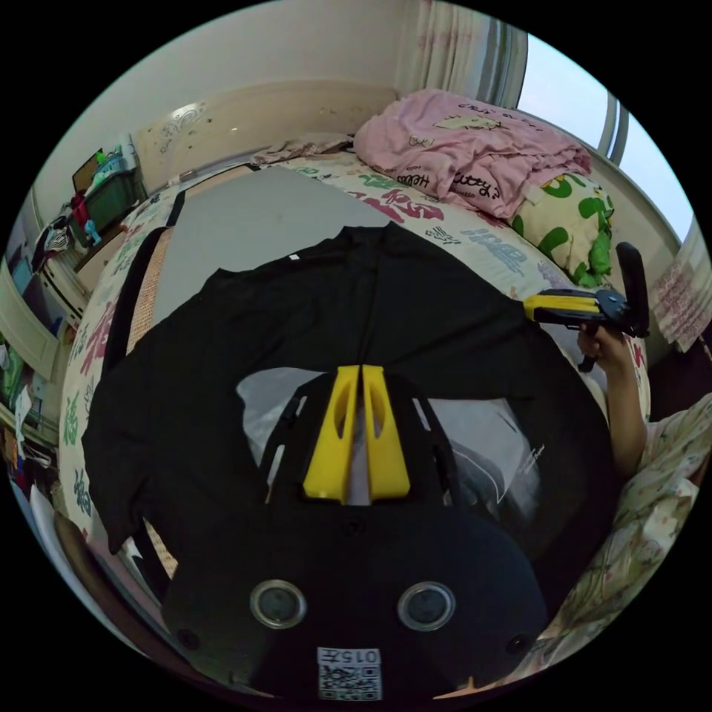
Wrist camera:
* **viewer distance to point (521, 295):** 39 centimeters
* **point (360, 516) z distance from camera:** 5 centimeters
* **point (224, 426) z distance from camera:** 22 centimeters
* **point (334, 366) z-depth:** 27 centimeters
